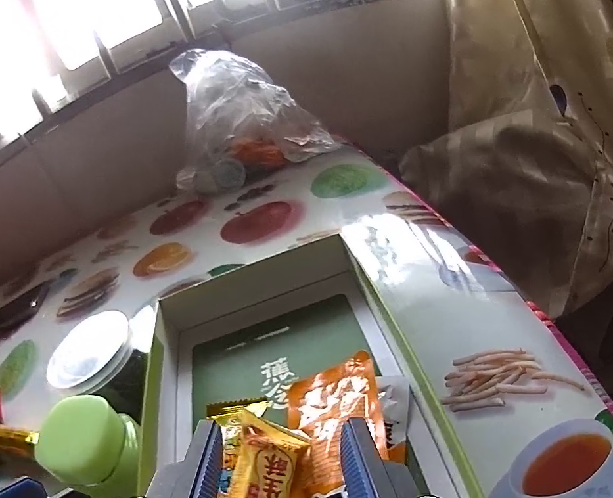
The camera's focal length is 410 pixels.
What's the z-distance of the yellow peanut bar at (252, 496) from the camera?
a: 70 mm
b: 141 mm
b

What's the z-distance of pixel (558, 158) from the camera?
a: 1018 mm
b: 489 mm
b

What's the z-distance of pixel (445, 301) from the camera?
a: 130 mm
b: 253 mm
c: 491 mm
b

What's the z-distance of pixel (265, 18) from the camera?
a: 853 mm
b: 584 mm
b

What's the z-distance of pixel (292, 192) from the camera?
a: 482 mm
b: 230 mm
a

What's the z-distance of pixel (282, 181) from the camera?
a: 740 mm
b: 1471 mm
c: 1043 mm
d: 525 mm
d

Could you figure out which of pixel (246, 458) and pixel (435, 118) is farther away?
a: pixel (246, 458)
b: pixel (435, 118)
b

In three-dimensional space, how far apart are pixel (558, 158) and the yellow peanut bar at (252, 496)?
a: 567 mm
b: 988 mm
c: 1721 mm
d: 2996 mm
a

